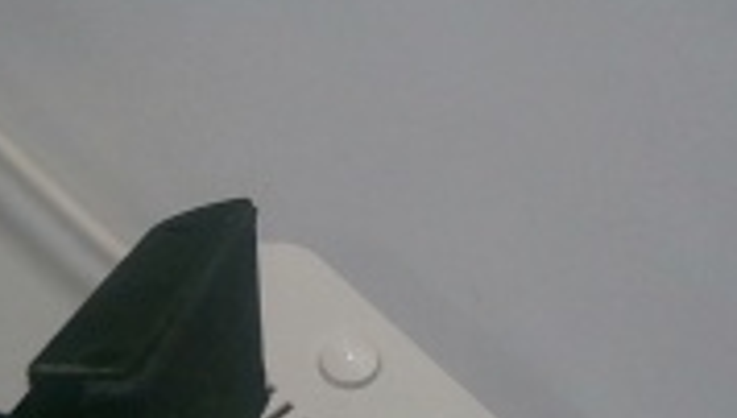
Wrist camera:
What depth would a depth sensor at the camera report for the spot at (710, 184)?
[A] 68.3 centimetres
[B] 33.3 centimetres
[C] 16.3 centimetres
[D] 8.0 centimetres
B
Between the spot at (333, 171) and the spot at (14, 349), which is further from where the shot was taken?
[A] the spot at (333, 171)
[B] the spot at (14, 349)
A
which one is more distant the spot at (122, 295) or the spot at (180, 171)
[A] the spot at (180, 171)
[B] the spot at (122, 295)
A
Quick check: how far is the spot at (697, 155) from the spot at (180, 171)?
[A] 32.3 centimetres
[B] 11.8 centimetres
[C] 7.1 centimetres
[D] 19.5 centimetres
D
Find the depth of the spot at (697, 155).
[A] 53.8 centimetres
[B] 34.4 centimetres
B
